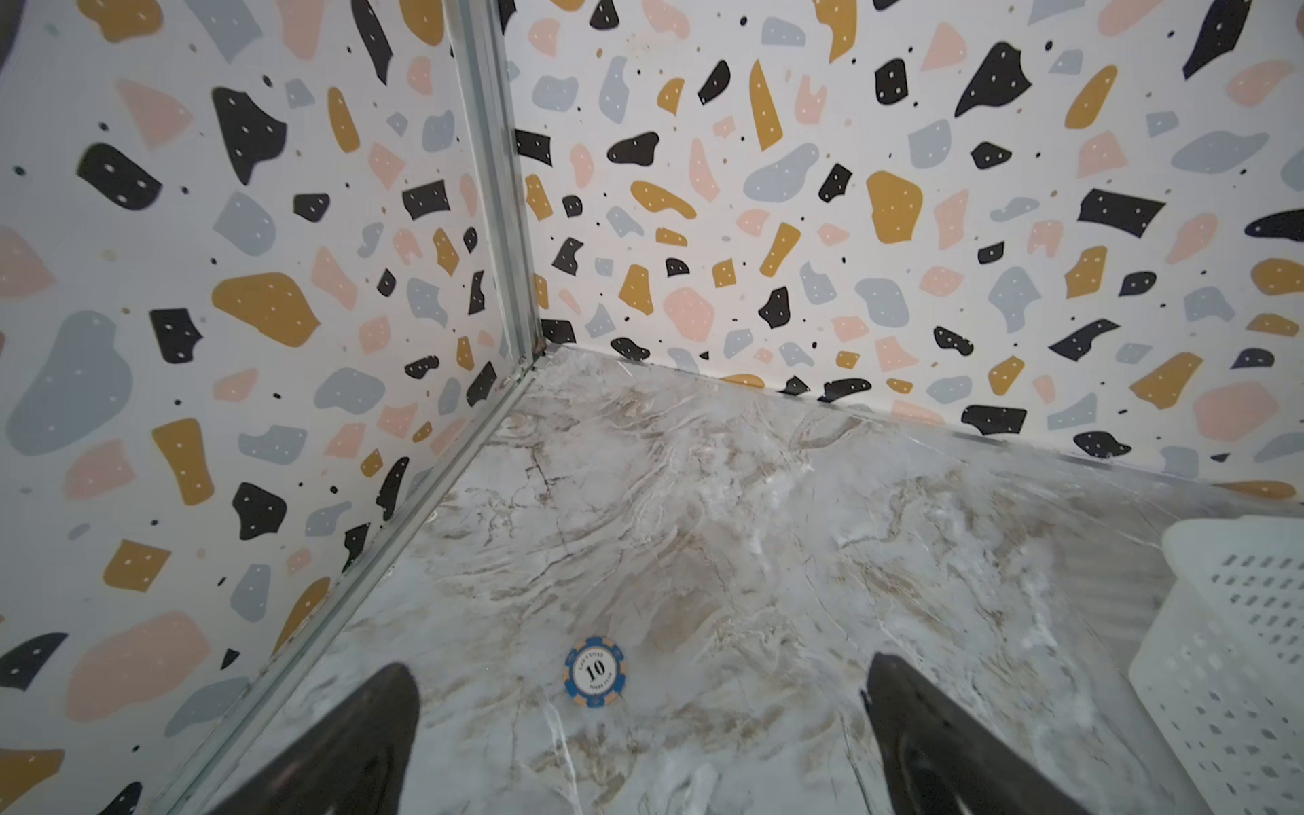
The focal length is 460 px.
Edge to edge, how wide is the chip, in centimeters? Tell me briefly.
Looks like 3.8 centimeters.
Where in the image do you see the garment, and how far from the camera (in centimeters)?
I can't spot any garment.
